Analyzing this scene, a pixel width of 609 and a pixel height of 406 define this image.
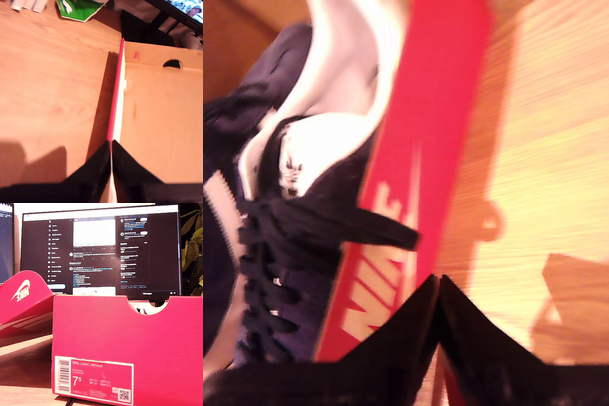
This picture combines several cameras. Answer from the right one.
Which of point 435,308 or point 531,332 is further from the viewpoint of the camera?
point 531,332

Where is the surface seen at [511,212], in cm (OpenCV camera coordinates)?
(5.9, 0.5, 21.1)

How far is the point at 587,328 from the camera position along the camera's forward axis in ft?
0.571

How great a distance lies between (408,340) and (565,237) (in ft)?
0.435

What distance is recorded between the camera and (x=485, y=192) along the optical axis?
22.4 cm

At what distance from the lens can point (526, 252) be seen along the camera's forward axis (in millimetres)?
200

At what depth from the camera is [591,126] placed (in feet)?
0.660

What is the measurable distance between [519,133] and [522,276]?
83mm

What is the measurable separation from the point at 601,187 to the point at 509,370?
0.528 ft

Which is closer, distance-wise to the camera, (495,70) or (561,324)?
(561,324)

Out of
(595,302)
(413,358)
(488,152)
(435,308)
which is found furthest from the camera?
(488,152)

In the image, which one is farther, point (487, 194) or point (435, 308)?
point (487, 194)

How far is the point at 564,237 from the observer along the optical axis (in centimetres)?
19.2

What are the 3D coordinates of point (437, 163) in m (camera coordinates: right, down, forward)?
(0.018, -0.022, 0.218)

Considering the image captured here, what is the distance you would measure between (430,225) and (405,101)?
0.233 feet

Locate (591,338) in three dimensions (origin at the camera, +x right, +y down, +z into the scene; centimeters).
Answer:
(8.5, 6.2, 17.2)

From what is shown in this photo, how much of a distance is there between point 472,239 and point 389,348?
0.466 ft

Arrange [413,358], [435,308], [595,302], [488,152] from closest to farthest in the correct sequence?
[413,358] → [435,308] → [595,302] → [488,152]

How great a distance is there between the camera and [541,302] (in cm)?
18.9

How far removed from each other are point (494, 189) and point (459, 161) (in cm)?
3.2

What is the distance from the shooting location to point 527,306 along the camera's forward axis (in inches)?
7.55

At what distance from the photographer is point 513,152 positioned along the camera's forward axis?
22.1cm

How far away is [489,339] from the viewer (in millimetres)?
86
